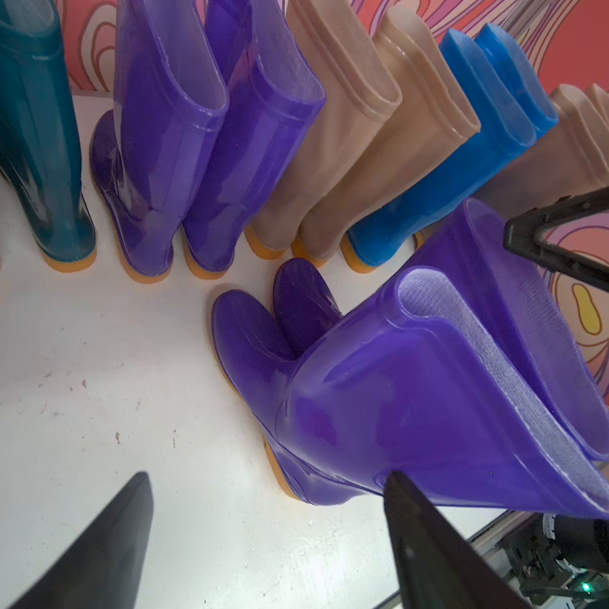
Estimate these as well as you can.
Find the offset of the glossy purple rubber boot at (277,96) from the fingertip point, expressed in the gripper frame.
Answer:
0.7cm to the right, 9.8cm up and 19.3cm forward.
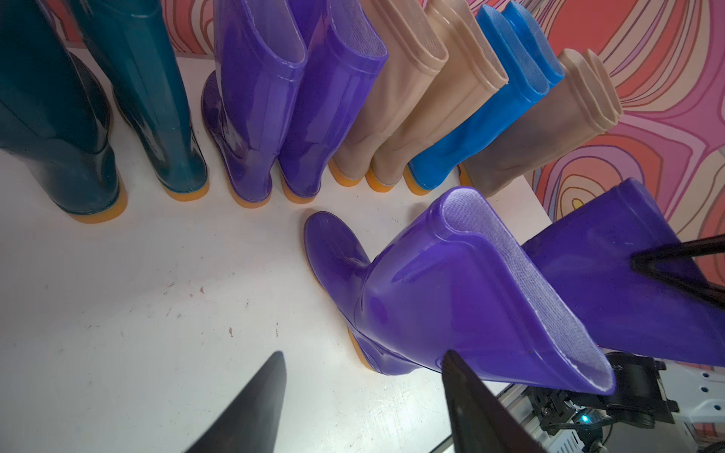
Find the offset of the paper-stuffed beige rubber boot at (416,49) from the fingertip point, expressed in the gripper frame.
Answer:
5.4cm to the right, 11.8cm up and 23.9cm forward.
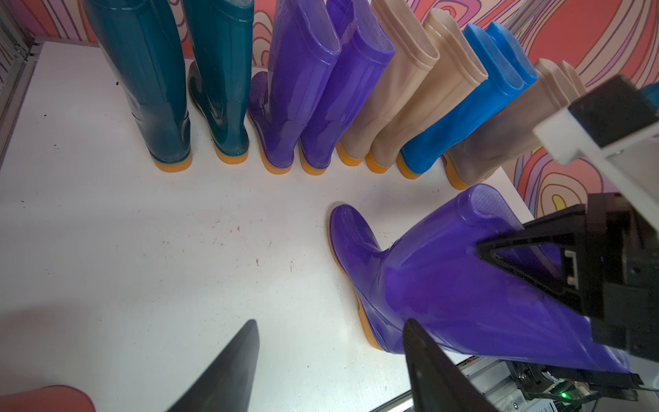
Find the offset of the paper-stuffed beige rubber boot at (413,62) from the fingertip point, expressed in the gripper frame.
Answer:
11.5cm to the right, 10.6cm up and 30.7cm forward.
